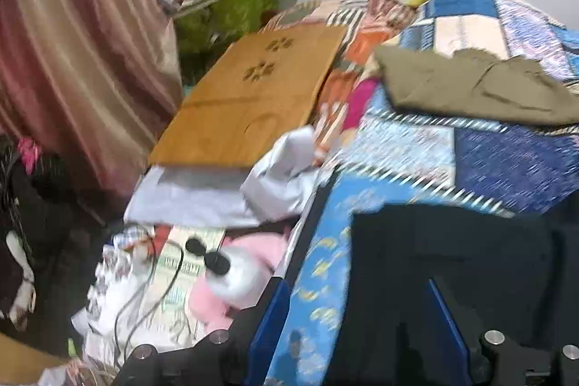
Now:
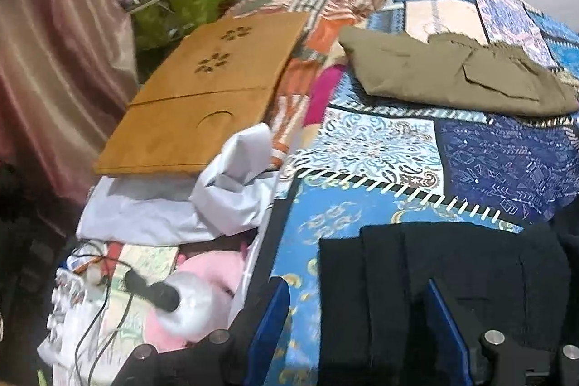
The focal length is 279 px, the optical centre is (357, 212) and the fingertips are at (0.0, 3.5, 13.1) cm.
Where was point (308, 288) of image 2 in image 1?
[340, 266]
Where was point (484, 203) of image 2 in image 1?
[487, 195]
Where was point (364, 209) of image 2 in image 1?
[386, 195]
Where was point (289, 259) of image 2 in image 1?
[326, 235]
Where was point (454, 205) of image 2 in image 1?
[460, 195]
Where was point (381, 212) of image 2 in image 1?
[400, 198]
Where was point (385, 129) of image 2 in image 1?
[410, 135]
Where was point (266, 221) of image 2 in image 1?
[308, 207]
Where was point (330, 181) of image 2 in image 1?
[361, 174]
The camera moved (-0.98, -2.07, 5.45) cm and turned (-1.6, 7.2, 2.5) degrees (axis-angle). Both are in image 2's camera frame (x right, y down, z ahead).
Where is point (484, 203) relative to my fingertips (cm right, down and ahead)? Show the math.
In image 1: (487, 195)
Lens distortion: small
With the camera's turn undone = (487, 195) rotated by (1.6, -7.2, -2.5) degrees = (446, 184)
Shift in x = 446 − 484 = -38 px
Pixels from centre = 446 − 357 = 89 px
Depth = (focal length × move right − pixels from centre × move ahead) ÷ shift = (279 × (-0.98) − 89 × 5.45) ÷ (-38) = (-273.42 − 485.05) ÷ (-38) = -758.47 ÷ (-38) = 20.0 cm
Right of the camera ≈ 9.8 cm
Down from the camera ≈ -0.7 cm
Offset = (right, down, depth) − fingertips = (9.8, -0.7, 20.0) − (0.0, 3.5, 13.1) = (9.8, -4.2, 6.9) cm
Between the fingers? no
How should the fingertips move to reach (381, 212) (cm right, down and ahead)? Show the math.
In image 1: (400, 198)
Lens distortion: small
With the camera's turn undone = (400, 198) rotated by (1.6, -7.2, -2.5) degrees = (364, 189)
Shift in y = 189 − 212 = -23 px
Pixels from centre = 189 − 212 = -23 px
Depth = (focal length × move down − pixels from centre × move ahead) ÷ shift = (279 × (-2.07) − (-23) × 5.45) ÷ (-23) = (-577.53 − (-125.35)) ÷ (-23) = -452.18 ÷ (-23) = 19.7 cm
Right of the camera = (x − centre x) × depth ÷ focal length = (381 − 357) × 19.7 ÷ 279 = 1.7 cm
Down from the camera = (y − centre y) × depth ÷ focal length = (212 − 212) × 19.7 ÷ 279 = 0.0 cm
Offset = (right, down, depth) − fingertips = (1.7, 0.0, 19.7) − (0.0, 3.5, 13.1) = (1.7, -3.5, 6.6) cm
Between the fingers? no
